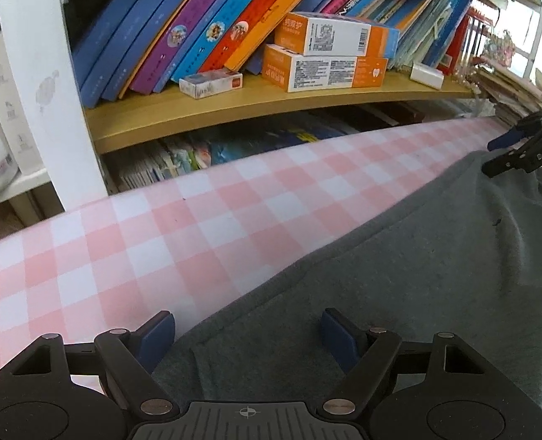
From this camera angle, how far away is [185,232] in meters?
0.201

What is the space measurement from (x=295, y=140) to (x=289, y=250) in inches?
8.74

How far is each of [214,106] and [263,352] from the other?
20.4cm

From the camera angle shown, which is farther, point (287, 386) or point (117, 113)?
point (117, 113)

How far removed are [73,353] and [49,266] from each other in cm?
12.7

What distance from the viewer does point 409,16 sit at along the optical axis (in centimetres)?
34.0

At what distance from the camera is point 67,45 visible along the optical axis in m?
0.138

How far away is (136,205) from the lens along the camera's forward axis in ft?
0.701

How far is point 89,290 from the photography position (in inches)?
6.32

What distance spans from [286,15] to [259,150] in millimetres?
155

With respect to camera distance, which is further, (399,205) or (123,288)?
(399,205)

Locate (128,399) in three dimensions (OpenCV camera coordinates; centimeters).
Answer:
(-3.2, 4.0, 5.7)

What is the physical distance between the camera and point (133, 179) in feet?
0.935

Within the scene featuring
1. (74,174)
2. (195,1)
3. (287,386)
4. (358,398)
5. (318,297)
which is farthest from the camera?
(195,1)

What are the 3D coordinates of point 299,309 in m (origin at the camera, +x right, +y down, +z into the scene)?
(0.015, 0.046, 0.156)

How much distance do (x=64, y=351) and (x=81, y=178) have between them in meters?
0.164

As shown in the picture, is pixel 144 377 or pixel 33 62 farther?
pixel 33 62

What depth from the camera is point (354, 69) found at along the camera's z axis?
1.004 feet

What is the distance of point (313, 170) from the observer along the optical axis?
26.3cm

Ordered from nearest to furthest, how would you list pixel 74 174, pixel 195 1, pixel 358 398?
1. pixel 358 398
2. pixel 74 174
3. pixel 195 1

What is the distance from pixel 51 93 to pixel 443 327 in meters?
0.278

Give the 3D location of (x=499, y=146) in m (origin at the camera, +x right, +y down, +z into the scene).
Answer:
(0.308, -0.103, 0.328)

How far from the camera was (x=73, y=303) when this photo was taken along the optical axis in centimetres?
15.2
